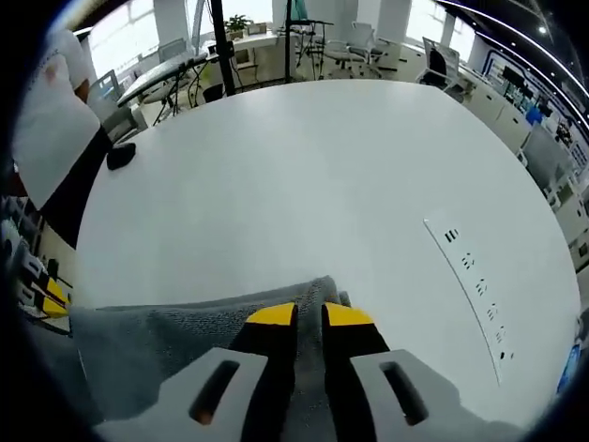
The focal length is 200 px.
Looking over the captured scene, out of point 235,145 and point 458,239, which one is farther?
point 235,145

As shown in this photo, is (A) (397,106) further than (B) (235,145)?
Yes

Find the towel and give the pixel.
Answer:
[163, 340]

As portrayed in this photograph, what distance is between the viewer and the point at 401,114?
341mm

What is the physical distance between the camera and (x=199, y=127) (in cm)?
32.9

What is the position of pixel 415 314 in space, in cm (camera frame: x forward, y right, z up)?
(15.2, 11.8, -9.3)

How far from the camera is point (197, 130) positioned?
32.2 cm

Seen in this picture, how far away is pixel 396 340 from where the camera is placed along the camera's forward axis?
0.14 m

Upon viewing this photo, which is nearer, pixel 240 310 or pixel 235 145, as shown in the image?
pixel 240 310

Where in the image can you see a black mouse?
[121, 157]

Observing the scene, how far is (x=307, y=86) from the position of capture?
40.8cm

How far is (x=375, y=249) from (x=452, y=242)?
0.11m

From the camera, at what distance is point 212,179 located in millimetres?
250

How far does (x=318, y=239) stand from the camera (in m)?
0.20

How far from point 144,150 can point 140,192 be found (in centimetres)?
13.7

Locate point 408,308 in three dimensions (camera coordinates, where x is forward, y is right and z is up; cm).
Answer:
(15.6, 11.0, -8.6)

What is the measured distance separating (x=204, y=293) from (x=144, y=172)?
0.855 ft

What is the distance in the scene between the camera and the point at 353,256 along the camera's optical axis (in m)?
0.19

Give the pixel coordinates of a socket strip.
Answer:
(473, 280)

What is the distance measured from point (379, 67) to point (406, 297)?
395.8cm
